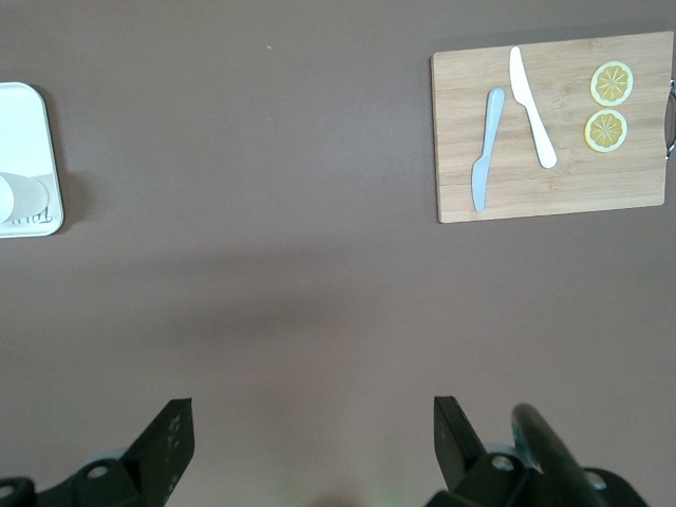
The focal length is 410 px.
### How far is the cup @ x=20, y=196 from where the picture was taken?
About 609 mm.

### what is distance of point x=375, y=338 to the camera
Close to 646 mm.

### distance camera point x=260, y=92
That's 589 mm.

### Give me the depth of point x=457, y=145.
I'd estimate 587 mm.

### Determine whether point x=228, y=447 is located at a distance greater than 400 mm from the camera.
Yes

